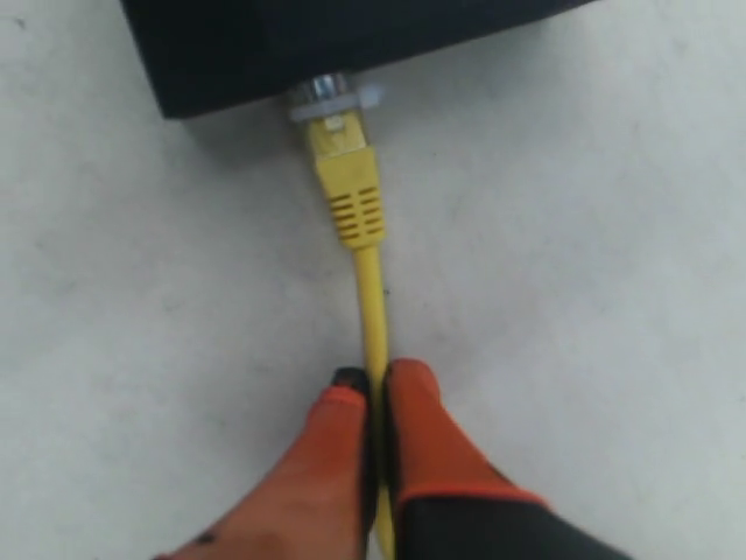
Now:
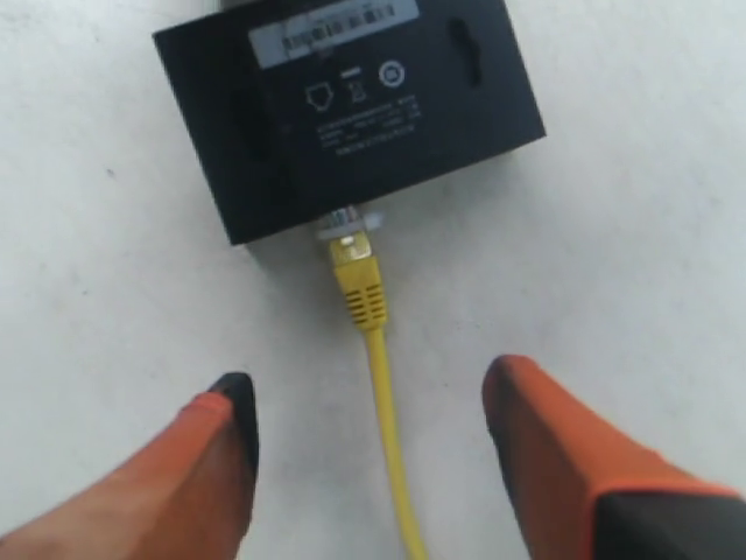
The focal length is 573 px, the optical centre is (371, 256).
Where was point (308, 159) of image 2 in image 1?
out of view
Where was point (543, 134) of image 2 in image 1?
out of view
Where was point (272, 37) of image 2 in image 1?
out of view
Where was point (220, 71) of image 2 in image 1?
out of view
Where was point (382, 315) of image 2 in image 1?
moved
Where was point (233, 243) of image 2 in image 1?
moved
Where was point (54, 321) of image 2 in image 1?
out of view
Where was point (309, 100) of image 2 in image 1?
out of view
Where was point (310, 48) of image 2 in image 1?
out of view
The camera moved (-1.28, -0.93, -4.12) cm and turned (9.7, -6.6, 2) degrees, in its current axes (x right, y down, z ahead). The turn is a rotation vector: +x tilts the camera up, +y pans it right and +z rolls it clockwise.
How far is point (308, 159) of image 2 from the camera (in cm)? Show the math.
Match in image 1: out of view, so can't triangulate
Estimated depth ~ 14.1 cm
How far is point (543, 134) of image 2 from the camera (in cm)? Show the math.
Match in image 1: out of view, so can't triangulate
Estimated depth ~ 14.8 cm
